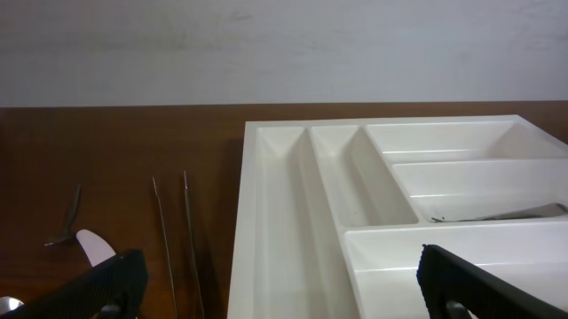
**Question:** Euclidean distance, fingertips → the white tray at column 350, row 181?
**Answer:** ~30.4 cm

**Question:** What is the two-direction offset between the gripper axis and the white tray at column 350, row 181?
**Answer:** 8.7 cm right, then 12.3 cm down

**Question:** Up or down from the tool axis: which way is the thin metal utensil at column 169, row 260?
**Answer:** down

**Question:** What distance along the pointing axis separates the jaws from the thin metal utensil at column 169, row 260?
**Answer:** ~14.2 cm

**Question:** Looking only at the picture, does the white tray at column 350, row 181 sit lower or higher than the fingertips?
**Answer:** higher

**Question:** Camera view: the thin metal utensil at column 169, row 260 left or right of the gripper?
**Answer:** left

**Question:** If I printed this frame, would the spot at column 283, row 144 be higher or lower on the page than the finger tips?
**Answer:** higher

